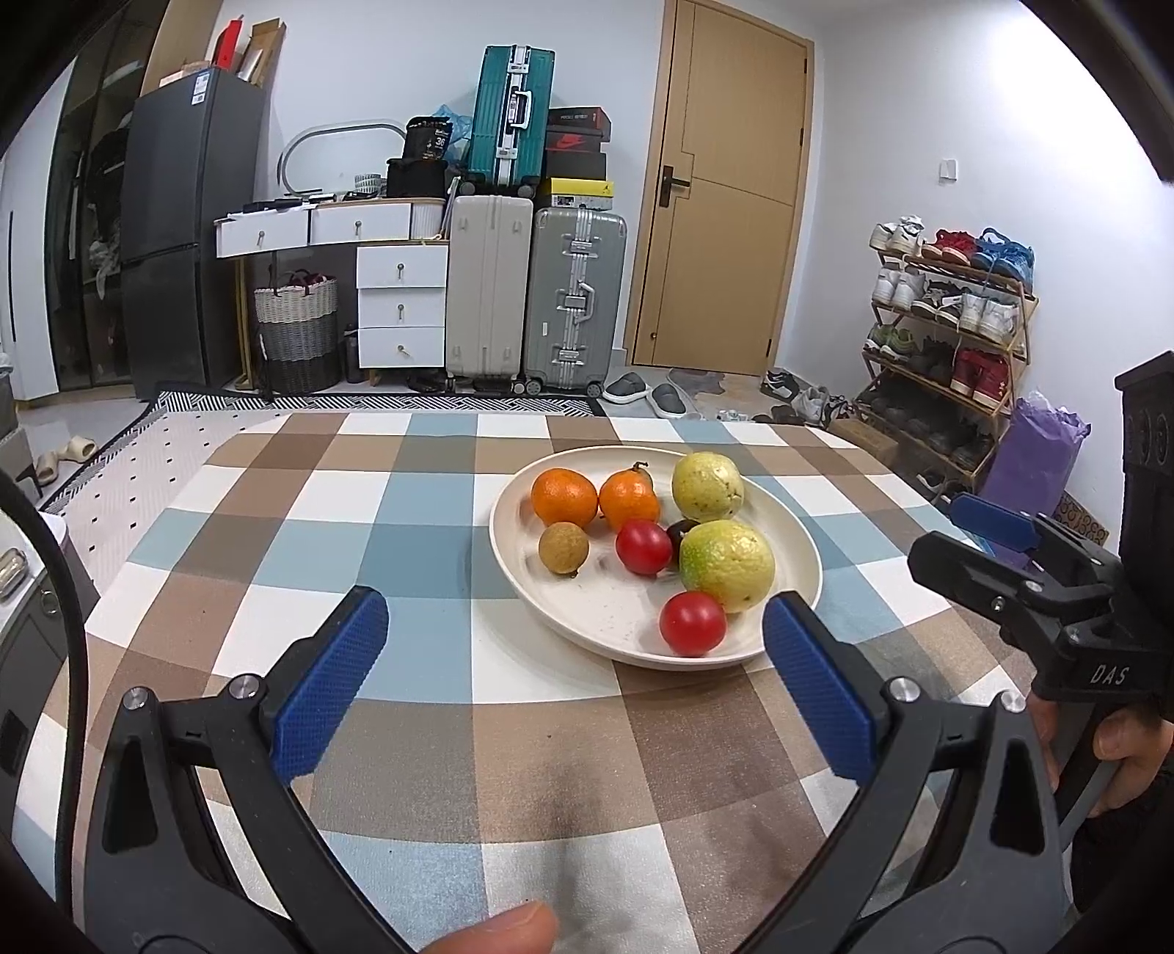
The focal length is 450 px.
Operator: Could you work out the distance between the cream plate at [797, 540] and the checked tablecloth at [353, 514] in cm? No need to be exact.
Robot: 34cm
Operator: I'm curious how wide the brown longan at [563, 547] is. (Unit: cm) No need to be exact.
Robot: 3cm
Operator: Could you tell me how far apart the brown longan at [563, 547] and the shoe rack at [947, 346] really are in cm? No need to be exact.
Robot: 197cm
